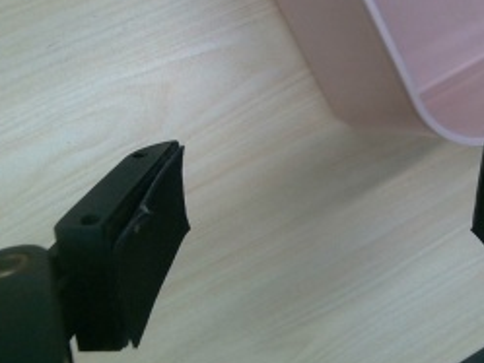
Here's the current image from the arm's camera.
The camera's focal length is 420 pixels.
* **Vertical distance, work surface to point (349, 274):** 0 mm
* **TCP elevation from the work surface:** 149 mm
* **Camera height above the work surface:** 258 mm
